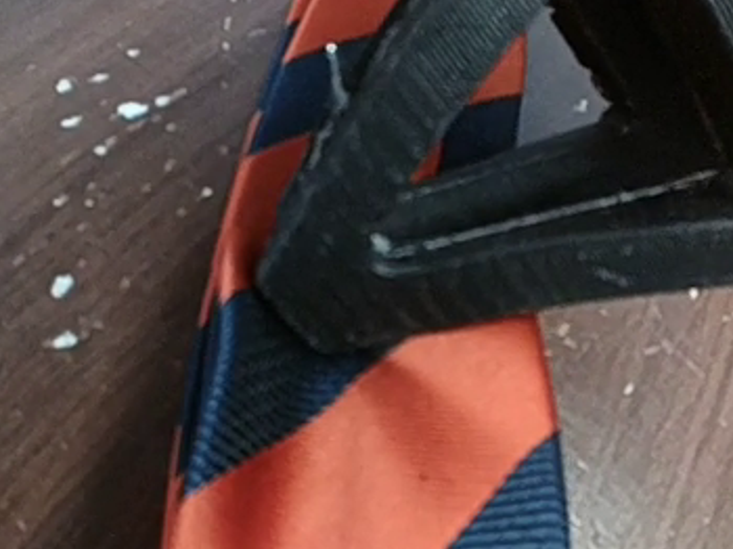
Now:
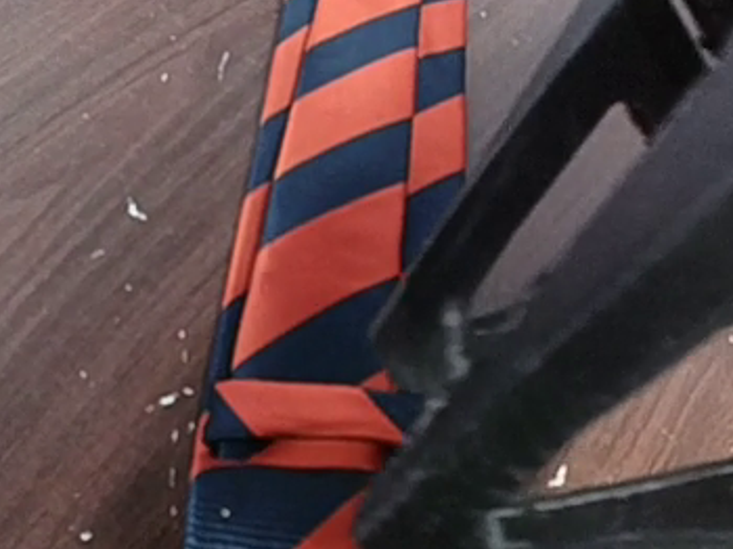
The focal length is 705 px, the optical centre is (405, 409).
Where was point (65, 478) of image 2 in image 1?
[120, 12]
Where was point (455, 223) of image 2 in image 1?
moved
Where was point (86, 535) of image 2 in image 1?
[134, 51]
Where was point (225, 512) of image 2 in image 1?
moved
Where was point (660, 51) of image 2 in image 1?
moved
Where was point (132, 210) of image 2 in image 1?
out of view
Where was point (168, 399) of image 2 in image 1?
out of view
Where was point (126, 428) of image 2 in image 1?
out of view
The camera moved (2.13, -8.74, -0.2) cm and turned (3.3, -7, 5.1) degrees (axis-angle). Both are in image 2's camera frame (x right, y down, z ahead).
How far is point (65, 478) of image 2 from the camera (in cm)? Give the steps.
In image 1: (120, 12)
Lens distortion: too large to triangulate
Depth: about 14.0 cm
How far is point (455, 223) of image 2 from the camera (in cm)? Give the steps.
In image 1: it moved, so can't triangulate
Depth: about 10.7 cm
